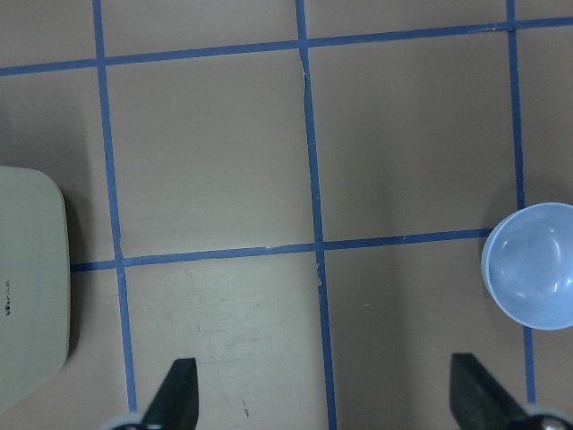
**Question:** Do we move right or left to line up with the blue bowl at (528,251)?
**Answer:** The blue bowl at (528,251)? right.

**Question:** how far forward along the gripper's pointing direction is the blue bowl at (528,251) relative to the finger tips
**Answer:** Roughly 32.5 cm ahead of the tips.

